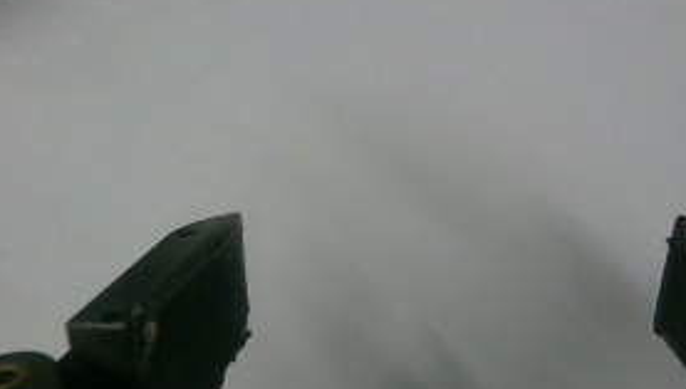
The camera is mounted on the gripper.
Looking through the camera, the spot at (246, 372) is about 15.4 centimetres away.
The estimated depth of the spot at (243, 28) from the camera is 22.3 centimetres.
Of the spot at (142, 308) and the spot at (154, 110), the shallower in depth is the spot at (142, 308).
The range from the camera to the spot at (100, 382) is 6.7 centimetres.
